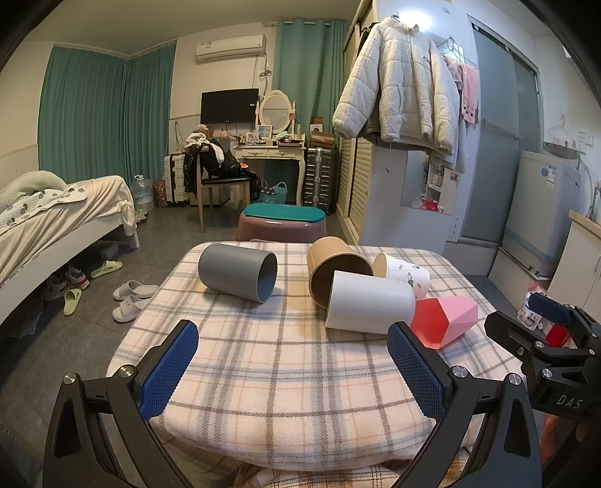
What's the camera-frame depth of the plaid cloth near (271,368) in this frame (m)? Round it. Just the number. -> 0.22
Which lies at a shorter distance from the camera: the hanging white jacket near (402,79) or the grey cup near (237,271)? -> grey cup
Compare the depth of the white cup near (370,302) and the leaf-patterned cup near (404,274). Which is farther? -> leaf-patterned cup
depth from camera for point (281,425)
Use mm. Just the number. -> 164
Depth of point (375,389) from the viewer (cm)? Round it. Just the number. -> 20
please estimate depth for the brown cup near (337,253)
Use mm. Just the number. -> 286
